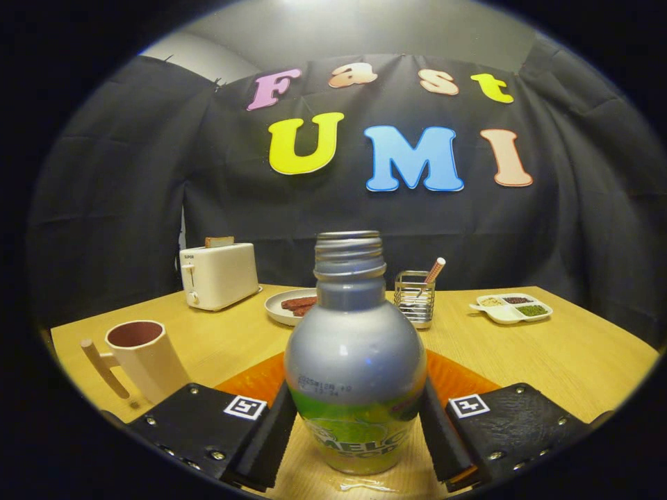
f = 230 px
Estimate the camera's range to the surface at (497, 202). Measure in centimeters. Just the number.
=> 61.5
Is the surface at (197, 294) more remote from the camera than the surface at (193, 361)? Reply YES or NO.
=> YES.
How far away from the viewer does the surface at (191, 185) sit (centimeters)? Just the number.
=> 93.6
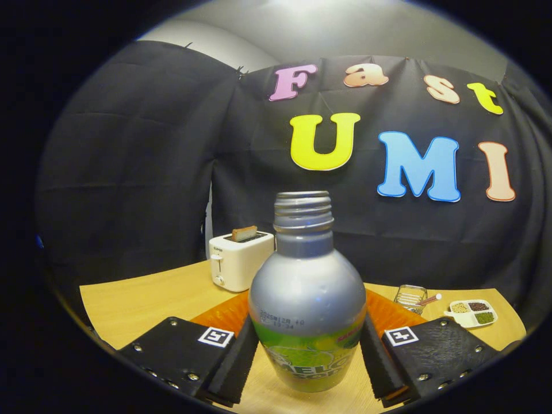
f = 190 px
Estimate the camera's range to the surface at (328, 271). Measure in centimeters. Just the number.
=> 8.0
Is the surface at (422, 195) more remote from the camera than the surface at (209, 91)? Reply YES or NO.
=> NO.
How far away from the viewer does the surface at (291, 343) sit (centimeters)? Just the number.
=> 7.0
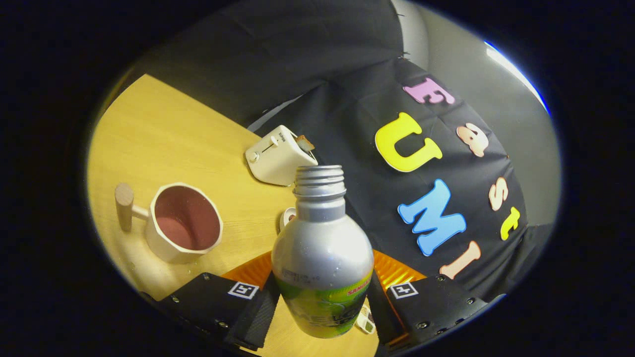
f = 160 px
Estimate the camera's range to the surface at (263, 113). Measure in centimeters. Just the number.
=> 87.1
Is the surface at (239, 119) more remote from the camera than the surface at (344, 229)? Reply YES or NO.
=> YES.
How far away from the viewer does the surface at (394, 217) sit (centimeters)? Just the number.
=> 66.2
